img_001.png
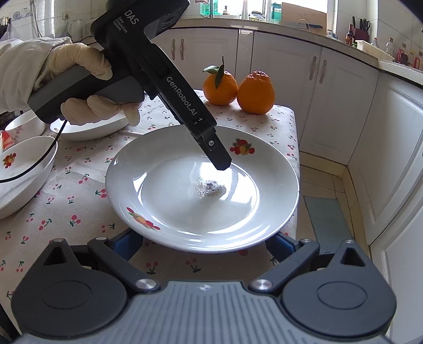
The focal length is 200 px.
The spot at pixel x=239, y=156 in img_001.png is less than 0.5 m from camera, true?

Yes

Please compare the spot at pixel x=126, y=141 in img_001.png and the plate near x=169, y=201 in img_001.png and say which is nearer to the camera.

The plate near x=169, y=201 in img_001.png

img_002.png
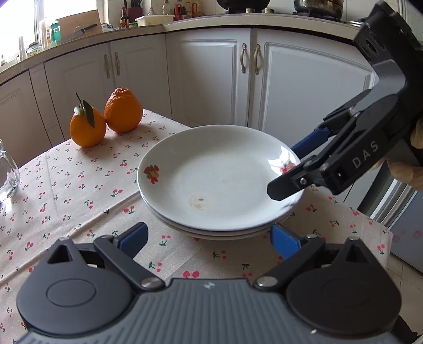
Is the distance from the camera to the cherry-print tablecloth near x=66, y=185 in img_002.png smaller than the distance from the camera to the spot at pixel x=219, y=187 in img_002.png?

No

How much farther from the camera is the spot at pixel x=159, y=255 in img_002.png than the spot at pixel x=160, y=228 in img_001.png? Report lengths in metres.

0.037 m

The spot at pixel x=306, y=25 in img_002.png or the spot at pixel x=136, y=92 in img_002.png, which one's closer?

The spot at pixel x=306, y=25 in img_002.png

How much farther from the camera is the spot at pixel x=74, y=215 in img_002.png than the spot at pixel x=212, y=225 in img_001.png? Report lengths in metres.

0.059 m

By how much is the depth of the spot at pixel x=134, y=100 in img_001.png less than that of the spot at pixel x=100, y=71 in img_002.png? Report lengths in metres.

0.678 m

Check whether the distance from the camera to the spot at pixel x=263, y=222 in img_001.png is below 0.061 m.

No

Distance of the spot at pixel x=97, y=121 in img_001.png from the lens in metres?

0.157 m

